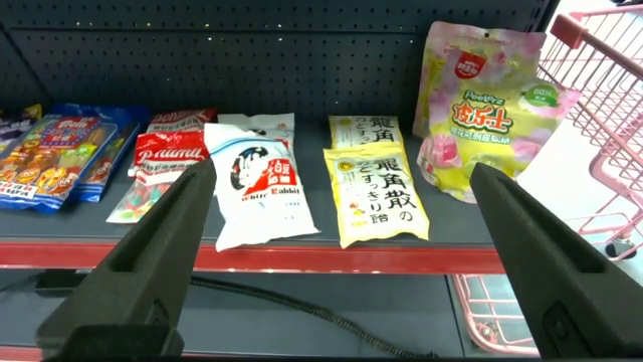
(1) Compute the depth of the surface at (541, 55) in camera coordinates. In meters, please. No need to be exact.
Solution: ~0.52 m.
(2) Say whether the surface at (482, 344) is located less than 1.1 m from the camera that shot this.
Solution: Yes.
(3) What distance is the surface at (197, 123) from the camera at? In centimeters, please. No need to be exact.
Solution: ~60 cm.
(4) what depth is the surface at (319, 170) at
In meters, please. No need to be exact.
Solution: ~0.55 m.
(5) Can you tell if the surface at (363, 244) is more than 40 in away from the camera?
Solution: No.
